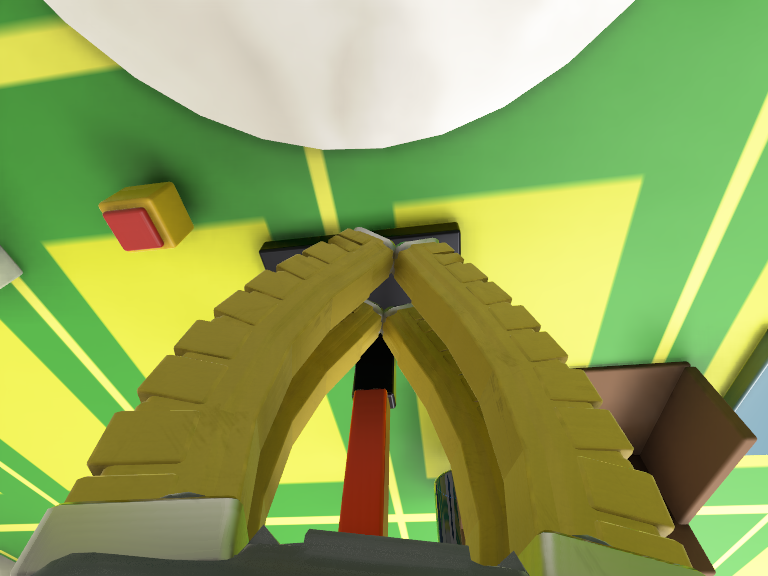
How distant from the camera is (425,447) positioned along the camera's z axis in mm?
330

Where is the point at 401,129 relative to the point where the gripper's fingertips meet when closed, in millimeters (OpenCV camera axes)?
(6, -69, 14)

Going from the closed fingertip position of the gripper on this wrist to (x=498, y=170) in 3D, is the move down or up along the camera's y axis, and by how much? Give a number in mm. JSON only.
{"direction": "up", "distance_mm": 58}

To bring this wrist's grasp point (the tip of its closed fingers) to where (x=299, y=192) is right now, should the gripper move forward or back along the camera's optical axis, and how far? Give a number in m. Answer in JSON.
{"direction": "forward", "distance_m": 0.044}

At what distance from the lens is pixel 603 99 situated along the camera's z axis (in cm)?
16.2

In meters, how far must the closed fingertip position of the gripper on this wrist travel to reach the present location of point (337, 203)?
0.07

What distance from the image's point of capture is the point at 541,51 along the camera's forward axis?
142mm

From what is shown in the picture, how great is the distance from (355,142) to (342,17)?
0.151ft

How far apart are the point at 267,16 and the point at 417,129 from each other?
0.229 ft

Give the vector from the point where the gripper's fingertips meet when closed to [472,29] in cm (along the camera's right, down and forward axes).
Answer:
(3.1, -9.5, -1.2)

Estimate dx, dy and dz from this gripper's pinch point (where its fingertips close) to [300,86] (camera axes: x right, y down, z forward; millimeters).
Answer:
(-36, -81, 2)

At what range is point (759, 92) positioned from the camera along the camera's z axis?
0.16m

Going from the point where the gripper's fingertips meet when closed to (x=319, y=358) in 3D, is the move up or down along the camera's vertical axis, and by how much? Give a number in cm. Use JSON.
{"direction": "down", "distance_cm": 2.4}

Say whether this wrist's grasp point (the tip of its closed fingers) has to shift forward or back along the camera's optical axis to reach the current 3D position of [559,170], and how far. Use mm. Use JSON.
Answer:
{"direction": "forward", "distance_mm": 34}

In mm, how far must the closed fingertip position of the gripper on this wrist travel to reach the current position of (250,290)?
62

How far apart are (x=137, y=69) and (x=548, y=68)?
0.17 metres

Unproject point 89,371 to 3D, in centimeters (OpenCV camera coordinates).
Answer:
(-22.6, 6.4, 28.1)

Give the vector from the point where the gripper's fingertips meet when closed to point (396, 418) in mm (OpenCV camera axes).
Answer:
(9, 109, 158)

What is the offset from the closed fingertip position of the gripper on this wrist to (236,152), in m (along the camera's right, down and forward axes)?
(-0.074, -0.066, 0.033)

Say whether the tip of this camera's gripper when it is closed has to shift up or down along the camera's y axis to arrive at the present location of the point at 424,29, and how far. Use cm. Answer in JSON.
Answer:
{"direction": "up", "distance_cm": 9.4}
